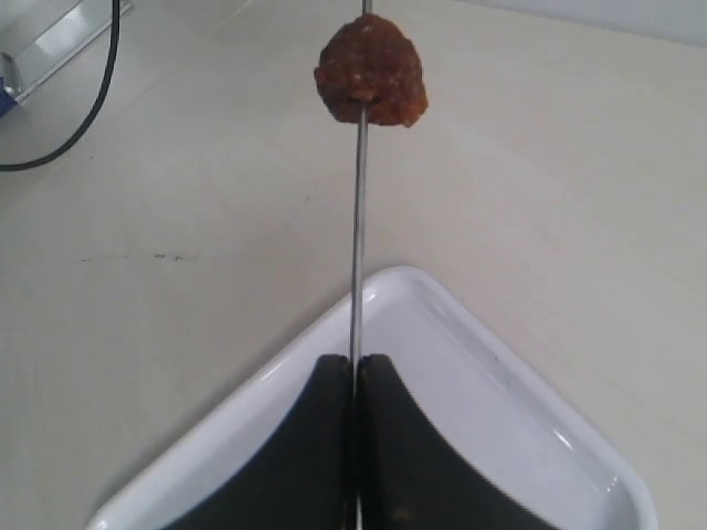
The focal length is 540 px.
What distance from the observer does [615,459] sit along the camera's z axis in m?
0.22

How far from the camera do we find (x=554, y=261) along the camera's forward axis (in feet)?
0.98

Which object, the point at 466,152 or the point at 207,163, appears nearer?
the point at 466,152

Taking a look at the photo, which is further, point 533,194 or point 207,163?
point 207,163

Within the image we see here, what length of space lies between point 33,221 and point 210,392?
0.46 metres

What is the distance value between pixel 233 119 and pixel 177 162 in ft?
0.25

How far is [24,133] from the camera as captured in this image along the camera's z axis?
952mm

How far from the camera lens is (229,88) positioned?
25.55 inches

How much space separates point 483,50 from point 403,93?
15.02 inches

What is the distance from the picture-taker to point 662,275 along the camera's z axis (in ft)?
0.87

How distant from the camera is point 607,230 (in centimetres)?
29.5

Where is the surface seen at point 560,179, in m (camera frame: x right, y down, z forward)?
(0.127, -0.039, 0.331)

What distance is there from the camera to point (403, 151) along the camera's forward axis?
421 millimetres

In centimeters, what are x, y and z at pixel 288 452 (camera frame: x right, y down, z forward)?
(-0.9, 3.0, 7.8)

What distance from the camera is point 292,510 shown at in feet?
0.21

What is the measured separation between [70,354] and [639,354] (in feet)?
1.40

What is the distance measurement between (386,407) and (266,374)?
24.9cm

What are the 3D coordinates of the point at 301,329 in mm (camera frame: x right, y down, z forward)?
(-33, 57, 355)

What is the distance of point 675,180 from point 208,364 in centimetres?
30.7

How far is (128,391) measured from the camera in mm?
399

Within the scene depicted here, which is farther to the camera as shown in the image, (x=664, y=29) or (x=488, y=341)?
(x=664, y=29)

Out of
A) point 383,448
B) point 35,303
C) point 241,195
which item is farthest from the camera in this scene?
point 35,303

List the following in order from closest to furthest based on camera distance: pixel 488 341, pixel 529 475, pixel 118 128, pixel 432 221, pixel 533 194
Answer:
pixel 529 475 → pixel 488 341 → pixel 533 194 → pixel 432 221 → pixel 118 128
